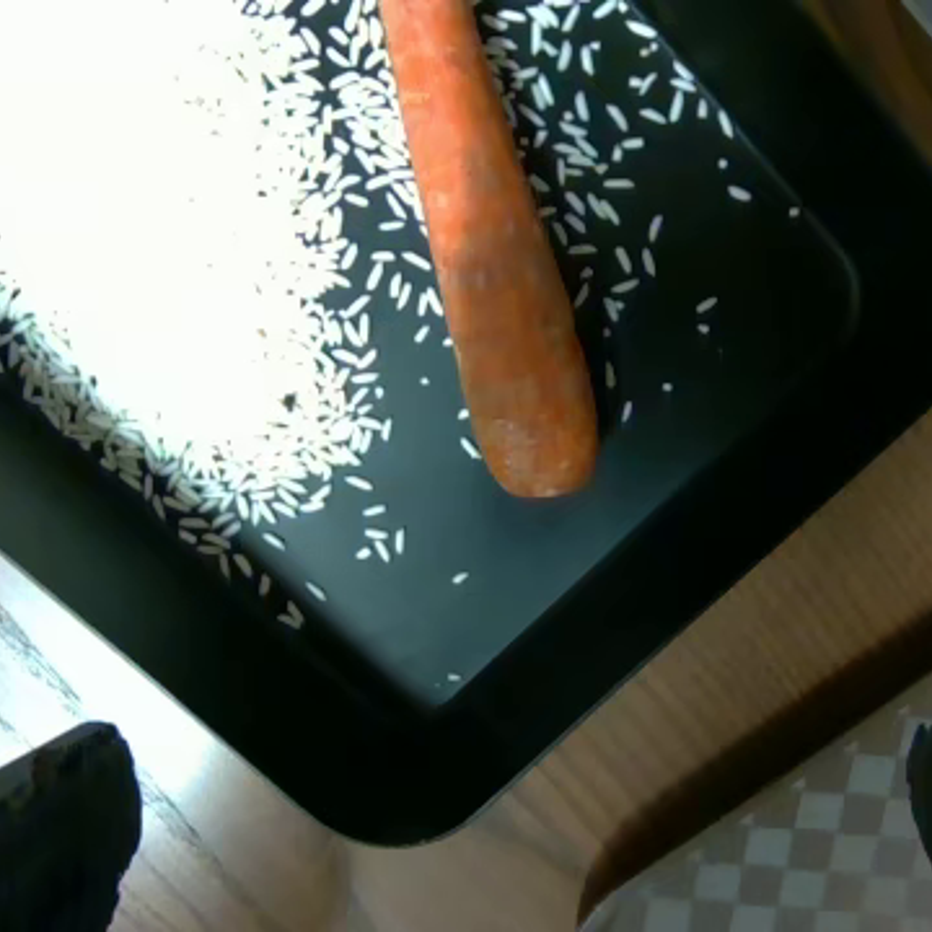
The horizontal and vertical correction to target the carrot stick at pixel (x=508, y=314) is 0.1 inches left and 0.9 inches up.
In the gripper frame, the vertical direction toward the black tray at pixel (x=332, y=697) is down.
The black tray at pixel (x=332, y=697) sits 5.2 inches from the gripper's fingertips.
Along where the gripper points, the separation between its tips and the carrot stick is 4.1 inches.
